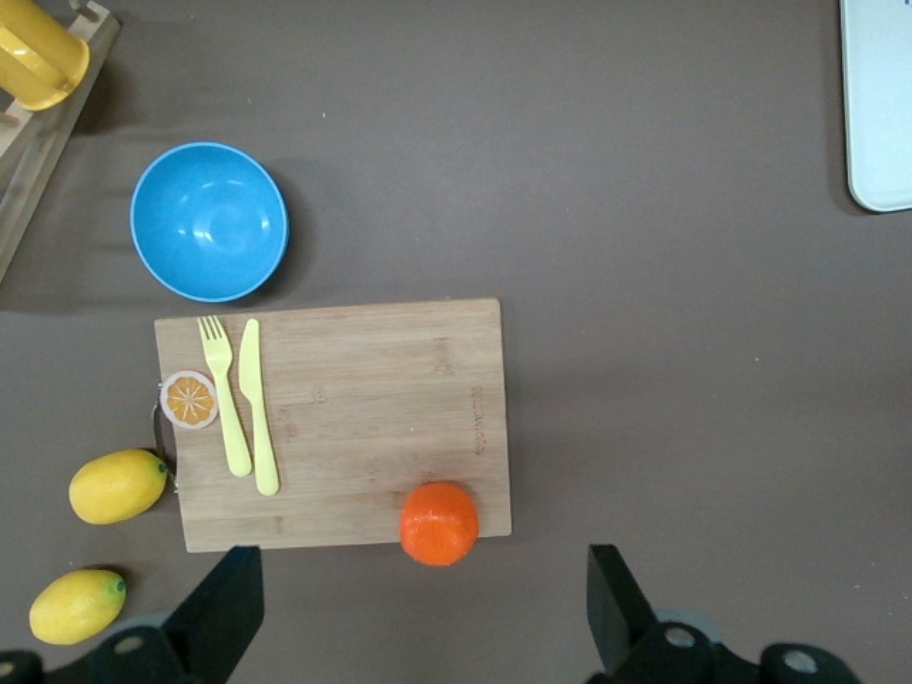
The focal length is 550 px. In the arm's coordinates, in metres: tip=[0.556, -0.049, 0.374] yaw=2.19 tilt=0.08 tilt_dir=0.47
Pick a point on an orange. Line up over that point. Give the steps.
Orange: at (438, 523)
Going straight down, the gripper lands at: (454, 348)
Error right in the picture ≈ -0.016 m
Error up in the picture ≈ -0.145 m
Picture right, in the arm's axes = (cos(yaw), sin(yaw)) = (cos(2.19), sin(2.19)) = (-0.580, 0.814)
Picture up, in the arm's axes = (-sin(yaw), cos(yaw)) = (-0.814, -0.580)
Move = error right · picture right + error up · picture up = -0.016 · (-0.580, 0.814) + (-0.145) · (-0.814, -0.580) = (0.127, 0.071) m
Goal = tip + move = (0.556, -0.049) + (0.127, 0.071) = (0.683, 0.022) m
Length of the move = √(0.127² + 0.071²) = 0.145 m
Lined up before moving (within 0.02 m)? 0.145 ≥ 0.02, so no
